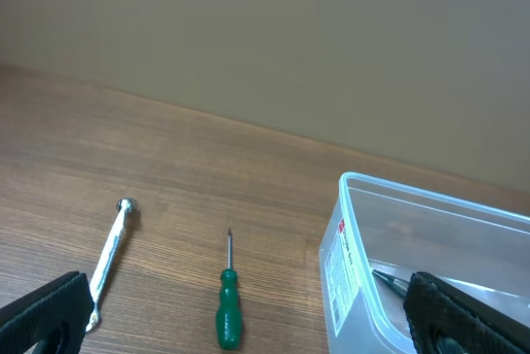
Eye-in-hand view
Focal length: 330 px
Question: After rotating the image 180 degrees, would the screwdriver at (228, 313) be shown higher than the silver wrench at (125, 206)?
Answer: yes

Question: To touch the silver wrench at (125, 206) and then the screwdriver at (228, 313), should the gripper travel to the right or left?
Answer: right

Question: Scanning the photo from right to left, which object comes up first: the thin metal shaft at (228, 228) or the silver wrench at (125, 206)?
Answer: the thin metal shaft

